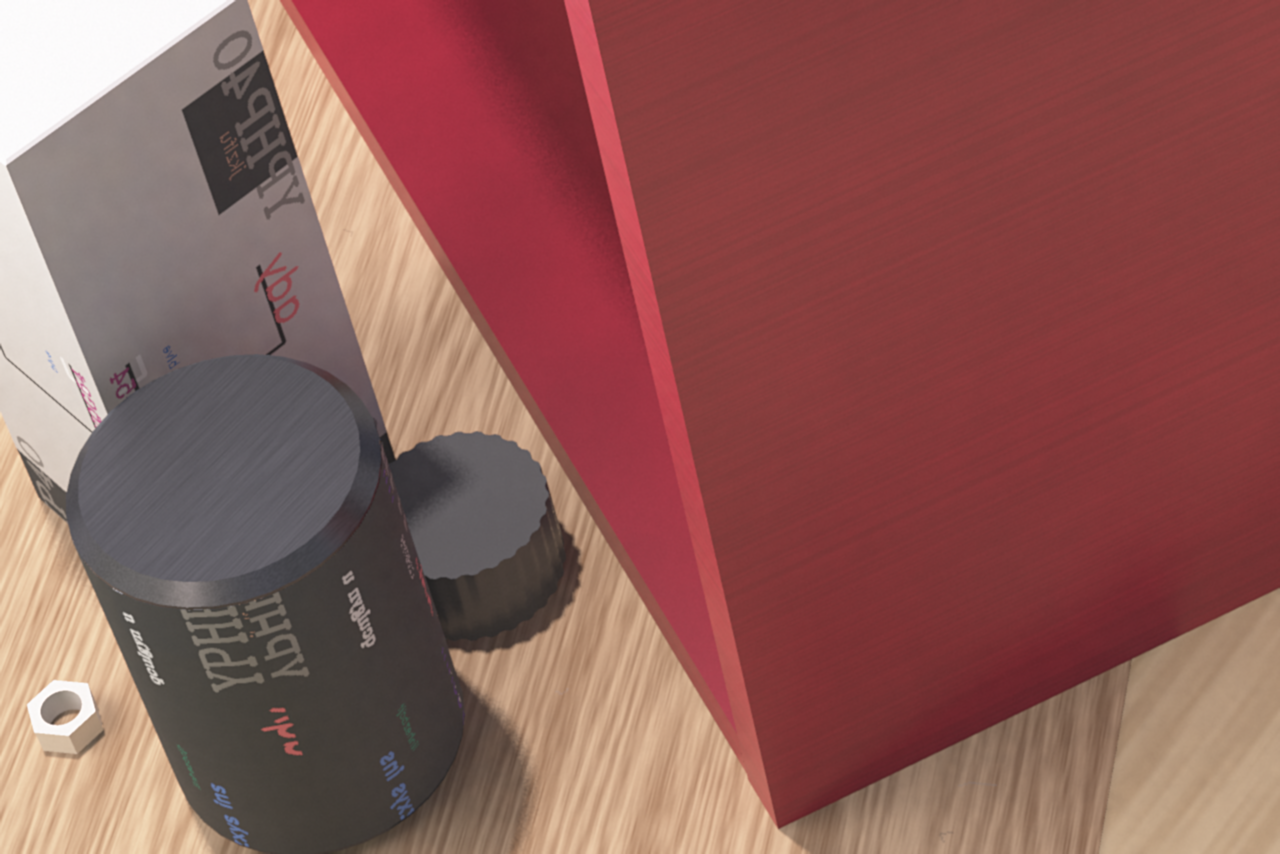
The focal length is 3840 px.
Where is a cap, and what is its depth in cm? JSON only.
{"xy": [480, 530], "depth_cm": 96.3}
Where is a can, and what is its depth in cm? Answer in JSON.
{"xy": [269, 602], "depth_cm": 86.0}
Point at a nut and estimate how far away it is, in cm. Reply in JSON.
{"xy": [59, 703], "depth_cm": 97.8}
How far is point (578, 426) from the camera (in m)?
0.993
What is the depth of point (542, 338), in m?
1.014
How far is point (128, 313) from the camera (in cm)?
90.3
